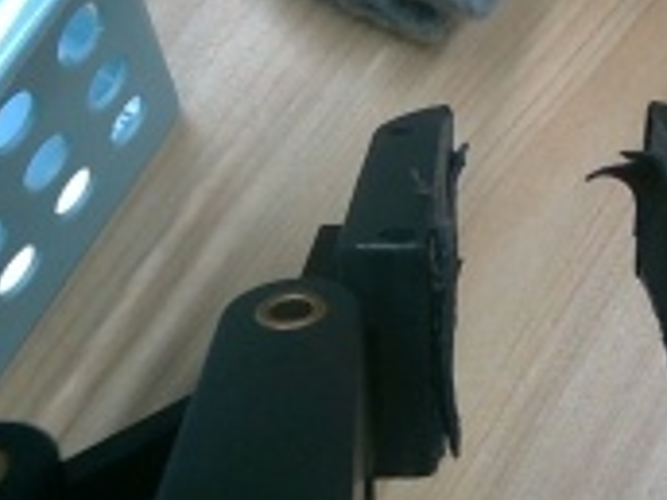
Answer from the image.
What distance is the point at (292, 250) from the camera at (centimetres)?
About 16.7 cm from the camera.
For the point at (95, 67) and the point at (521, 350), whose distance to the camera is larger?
It's the point at (521, 350).
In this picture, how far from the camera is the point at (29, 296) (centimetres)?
That's 15.4 cm.
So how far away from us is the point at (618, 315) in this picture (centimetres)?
The camera is 16.1 cm from the point at (618, 315).
